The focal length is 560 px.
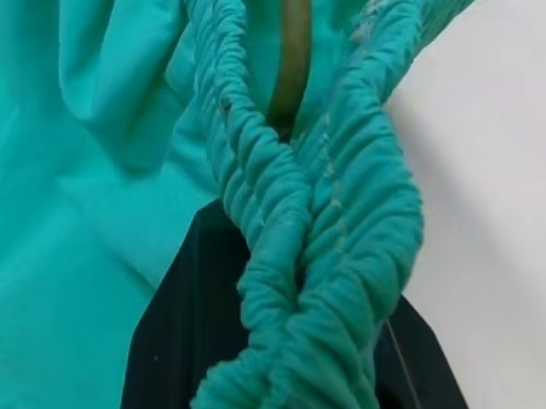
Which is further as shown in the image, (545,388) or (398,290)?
(545,388)

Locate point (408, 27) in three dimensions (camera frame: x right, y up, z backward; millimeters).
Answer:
(17, 22, -71)

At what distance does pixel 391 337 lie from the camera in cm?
6.6

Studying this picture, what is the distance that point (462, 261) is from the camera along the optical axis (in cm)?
19.5

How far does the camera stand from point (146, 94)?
115 mm

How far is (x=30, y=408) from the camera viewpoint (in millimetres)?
120

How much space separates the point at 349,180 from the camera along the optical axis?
0.063 meters

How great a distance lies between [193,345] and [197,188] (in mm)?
53

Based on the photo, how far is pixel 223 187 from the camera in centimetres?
7.3

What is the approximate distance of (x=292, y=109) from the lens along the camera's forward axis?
8.0 cm

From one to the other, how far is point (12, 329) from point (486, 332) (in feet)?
0.470

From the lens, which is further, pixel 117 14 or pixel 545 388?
pixel 545 388

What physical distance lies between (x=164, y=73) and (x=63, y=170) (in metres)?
0.037

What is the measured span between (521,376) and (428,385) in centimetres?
14.1

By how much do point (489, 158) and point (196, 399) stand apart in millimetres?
167

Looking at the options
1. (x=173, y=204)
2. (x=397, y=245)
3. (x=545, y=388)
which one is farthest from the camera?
(x=545, y=388)

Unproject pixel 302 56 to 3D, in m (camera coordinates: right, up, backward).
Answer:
(0.004, 0.021, -0.078)

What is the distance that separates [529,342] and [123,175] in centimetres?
14.1

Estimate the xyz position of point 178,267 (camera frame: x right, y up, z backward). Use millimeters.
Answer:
(-11, -7, -67)

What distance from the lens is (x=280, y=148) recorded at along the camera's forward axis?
0.225 ft

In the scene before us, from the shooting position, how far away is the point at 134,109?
116mm

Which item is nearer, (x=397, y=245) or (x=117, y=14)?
(x=397, y=245)

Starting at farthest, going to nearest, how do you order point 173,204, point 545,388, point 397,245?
point 545,388, point 173,204, point 397,245
